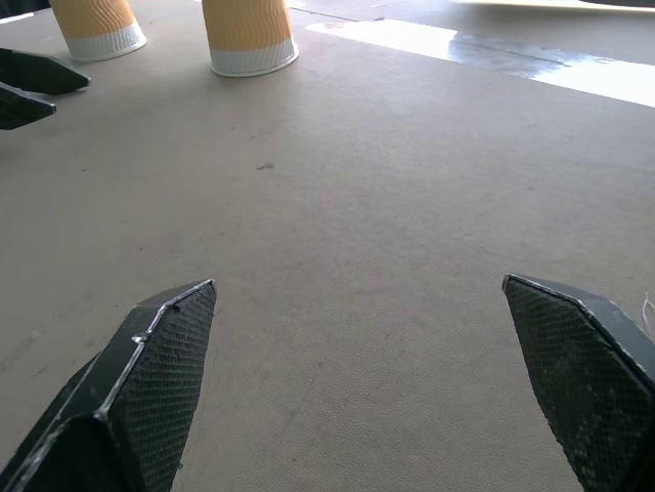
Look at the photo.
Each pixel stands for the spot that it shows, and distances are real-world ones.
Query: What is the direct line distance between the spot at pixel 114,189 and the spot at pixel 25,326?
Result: 0.085m.
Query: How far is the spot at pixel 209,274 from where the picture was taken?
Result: 0.162m.
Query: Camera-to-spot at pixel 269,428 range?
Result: 0.116m.
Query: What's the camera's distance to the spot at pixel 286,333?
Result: 0.139m.
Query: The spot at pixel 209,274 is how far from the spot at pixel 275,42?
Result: 0.214m.
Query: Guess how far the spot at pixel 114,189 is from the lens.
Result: 0.213m.
